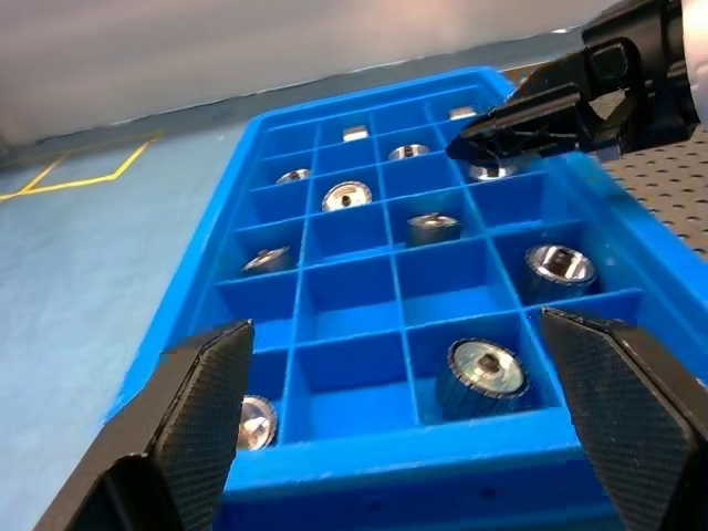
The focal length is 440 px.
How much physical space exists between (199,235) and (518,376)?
0.194 metres

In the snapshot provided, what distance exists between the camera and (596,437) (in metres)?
0.084

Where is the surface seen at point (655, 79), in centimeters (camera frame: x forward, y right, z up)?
(17.3, 12.1, 7.8)

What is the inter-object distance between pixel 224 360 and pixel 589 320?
0.243 feet

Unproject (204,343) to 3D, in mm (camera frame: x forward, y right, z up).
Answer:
(83, -29, -14)

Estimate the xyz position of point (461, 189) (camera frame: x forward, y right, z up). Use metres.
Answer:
(0.275, 0.067, 0.051)

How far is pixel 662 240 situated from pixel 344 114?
0.924 ft

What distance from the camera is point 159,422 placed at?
6.4 cm

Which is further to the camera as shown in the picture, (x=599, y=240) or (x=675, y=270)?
(x=599, y=240)

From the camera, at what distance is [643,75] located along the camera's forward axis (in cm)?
17.5

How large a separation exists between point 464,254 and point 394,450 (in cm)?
13.4

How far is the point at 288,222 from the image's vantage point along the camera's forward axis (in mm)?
284

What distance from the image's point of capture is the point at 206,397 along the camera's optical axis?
0.246 feet

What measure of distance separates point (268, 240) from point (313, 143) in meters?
0.153

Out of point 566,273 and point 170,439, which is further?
point 566,273

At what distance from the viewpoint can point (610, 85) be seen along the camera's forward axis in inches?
7.31

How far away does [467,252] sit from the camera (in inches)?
9.58

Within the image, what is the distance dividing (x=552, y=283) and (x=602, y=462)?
0.145m

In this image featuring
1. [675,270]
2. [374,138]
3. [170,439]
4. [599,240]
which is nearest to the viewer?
[170,439]

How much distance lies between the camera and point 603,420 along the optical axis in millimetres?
80

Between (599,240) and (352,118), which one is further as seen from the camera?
(352,118)

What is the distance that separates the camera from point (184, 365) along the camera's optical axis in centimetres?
7.6

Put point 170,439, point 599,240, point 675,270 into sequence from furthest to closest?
point 599,240, point 675,270, point 170,439
